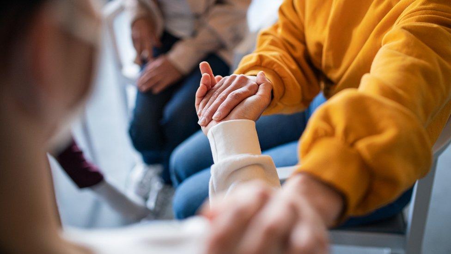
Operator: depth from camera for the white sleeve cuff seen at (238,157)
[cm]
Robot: 80 centimeters
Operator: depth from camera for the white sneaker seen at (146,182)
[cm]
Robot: 176 centimeters
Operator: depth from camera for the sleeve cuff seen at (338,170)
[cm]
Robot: 66 centimeters
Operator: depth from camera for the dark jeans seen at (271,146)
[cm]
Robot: 119 centimeters
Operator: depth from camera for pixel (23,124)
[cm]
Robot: 55 centimeters
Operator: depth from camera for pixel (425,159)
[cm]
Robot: 69 centimeters
